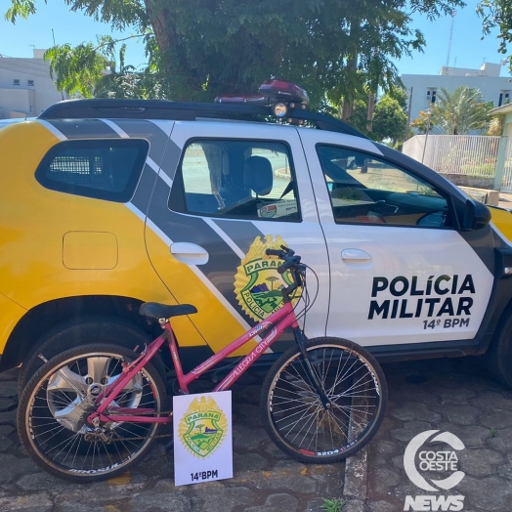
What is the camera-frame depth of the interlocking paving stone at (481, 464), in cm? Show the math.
Edges: (459, 461), (503, 461)
True span across the line of sight ≈ 25.8 cm
Span in pixels = 503 - 459 = 44 px
Focal length ≈ 530 px
Distance = focal length * true span / span in pixels = 530 * 25.8 / 44 = 310.8 cm
